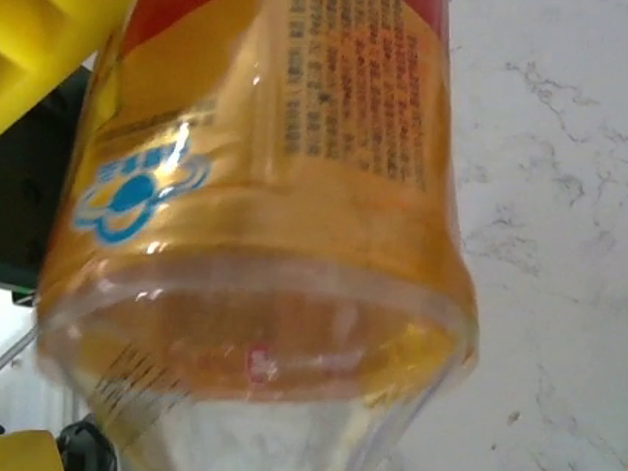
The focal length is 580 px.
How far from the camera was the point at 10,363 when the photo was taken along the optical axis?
2.092 feet

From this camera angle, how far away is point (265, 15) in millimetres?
71

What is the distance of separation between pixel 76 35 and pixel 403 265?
0.172 feet

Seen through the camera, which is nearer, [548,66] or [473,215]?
[473,215]

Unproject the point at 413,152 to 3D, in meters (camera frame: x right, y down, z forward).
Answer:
(0.013, -0.010, 0.073)

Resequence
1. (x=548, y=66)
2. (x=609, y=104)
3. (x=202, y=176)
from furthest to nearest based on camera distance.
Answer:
1. (x=548, y=66)
2. (x=609, y=104)
3. (x=202, y=176)

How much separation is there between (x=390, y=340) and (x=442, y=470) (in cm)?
22.1

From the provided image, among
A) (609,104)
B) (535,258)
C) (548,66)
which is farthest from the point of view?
(548,66)

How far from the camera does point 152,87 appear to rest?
0.07 m

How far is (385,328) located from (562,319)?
0.23 metres

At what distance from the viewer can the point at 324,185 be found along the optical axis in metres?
0.06

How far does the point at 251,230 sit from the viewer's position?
0.198 ft

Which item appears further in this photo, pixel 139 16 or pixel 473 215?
pixel 473 215

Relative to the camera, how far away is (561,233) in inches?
11.93

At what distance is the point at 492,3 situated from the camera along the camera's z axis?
486 mm

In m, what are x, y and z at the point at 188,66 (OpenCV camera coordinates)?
(-0.015, -0.021, 0.072)

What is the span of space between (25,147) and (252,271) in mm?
88

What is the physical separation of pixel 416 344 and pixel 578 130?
315 millimetres

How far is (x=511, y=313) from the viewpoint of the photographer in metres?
0.29

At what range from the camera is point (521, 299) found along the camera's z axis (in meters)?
0.29

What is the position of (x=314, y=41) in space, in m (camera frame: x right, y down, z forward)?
(0.000, -0.024, 0.071)

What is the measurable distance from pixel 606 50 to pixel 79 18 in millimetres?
378
